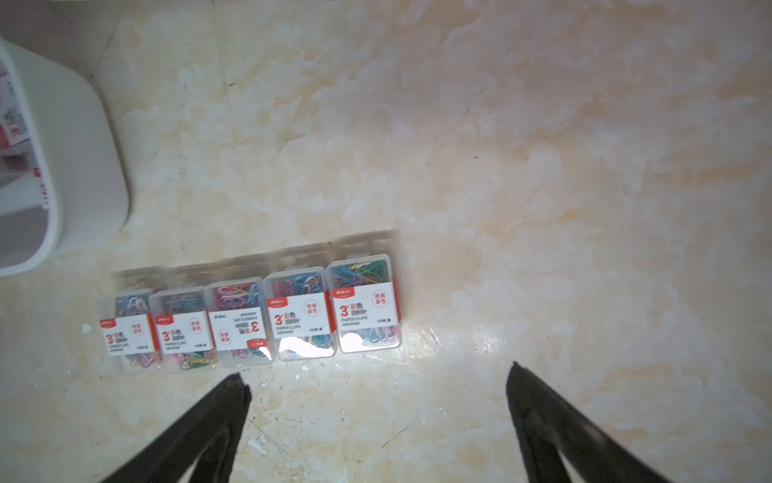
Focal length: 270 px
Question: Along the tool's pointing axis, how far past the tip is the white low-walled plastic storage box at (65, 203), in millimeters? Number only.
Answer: 115

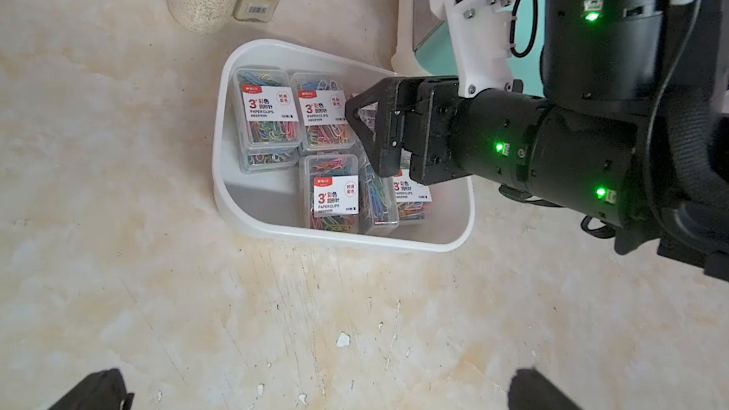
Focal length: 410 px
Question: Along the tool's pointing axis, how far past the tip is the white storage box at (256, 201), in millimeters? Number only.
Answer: 253

